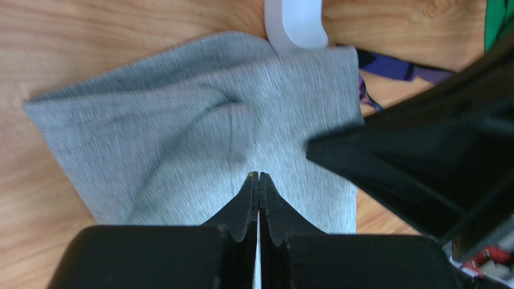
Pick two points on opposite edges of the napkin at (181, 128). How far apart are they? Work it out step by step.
True size ≈ 13.7 cm
Edge pixels: (32, 123), (317, 134)
Size in the image = √((317 - 32)² + (134 - 123)²) = 285 px
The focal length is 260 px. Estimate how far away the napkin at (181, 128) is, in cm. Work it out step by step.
Distance from the camera = focal length · true size / size in the image = 260 · 13.7 / 285 = 12.5 cm
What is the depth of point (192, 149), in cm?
13.7
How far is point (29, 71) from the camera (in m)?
0.11
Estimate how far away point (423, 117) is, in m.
0.11
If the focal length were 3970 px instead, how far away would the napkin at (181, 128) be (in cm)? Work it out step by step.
Distance from the camera = focal length · true size / size in the image = 3970 · 13.7 / 285 = 190.8 cm
